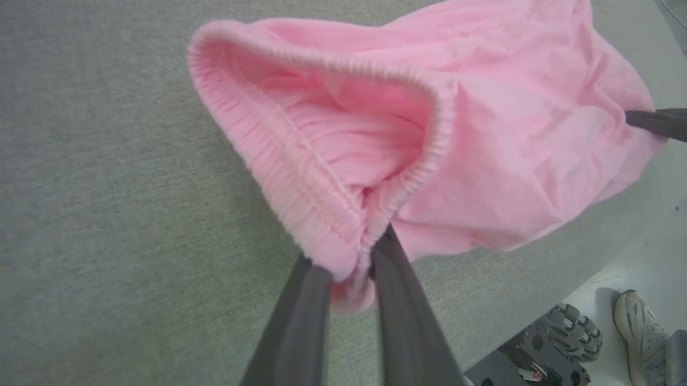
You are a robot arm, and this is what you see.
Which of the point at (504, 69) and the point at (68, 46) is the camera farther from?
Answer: The point at (504, 69) is the farther one.
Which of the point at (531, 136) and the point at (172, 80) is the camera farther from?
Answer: The point at (531, 136) is the farther one.
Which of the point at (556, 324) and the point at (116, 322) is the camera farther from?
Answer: The point at (556, 324) is the farther one.
